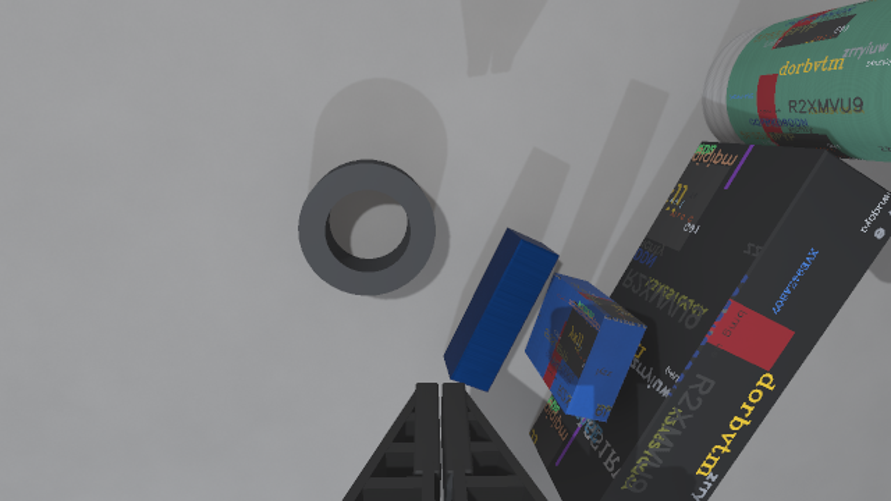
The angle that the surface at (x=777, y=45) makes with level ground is 90 degrees.
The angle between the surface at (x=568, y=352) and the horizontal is 90 degrees.
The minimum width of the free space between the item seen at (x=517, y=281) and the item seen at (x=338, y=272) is 3 cm.
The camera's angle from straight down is 17 degrees.
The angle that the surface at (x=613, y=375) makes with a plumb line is 90 degrees.
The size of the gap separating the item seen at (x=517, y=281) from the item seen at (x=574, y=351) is 1 cm.
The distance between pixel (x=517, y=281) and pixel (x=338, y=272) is 7 cm.
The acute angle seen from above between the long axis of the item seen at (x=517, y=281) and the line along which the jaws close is 66 degrees.
